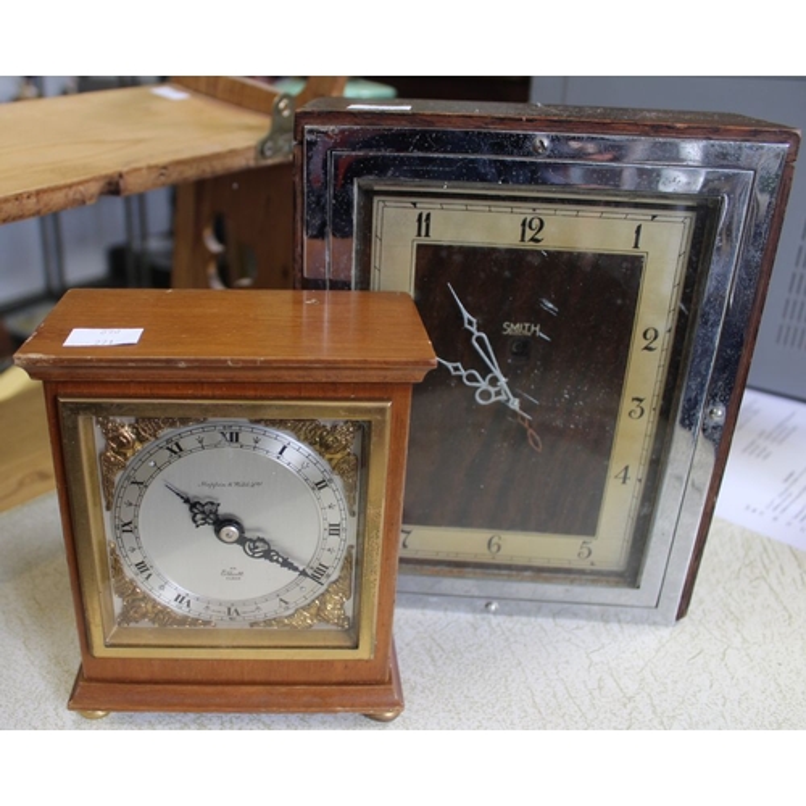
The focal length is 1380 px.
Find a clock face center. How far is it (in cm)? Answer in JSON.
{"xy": [231, 521], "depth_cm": 51.9}
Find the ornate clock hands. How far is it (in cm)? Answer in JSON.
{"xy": [494, 379], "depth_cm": 57.6}
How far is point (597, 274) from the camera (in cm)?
55.6
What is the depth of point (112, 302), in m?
0.522
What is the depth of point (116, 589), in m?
0.531
